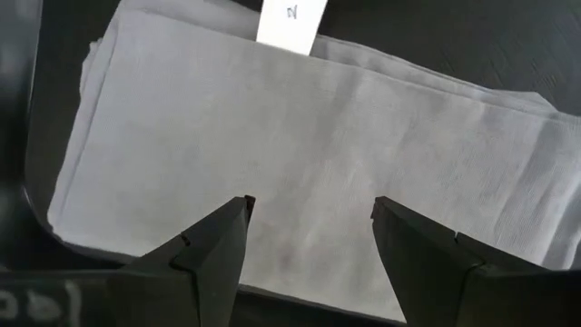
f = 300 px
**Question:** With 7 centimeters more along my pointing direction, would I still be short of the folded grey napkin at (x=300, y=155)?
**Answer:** no

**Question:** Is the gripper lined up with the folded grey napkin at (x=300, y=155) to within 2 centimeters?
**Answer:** yes

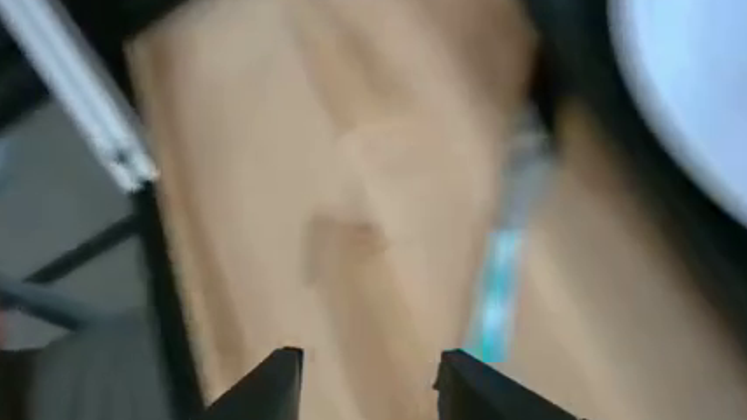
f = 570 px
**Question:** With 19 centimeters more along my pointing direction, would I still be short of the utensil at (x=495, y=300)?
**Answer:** no

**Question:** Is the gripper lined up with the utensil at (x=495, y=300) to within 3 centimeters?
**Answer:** no

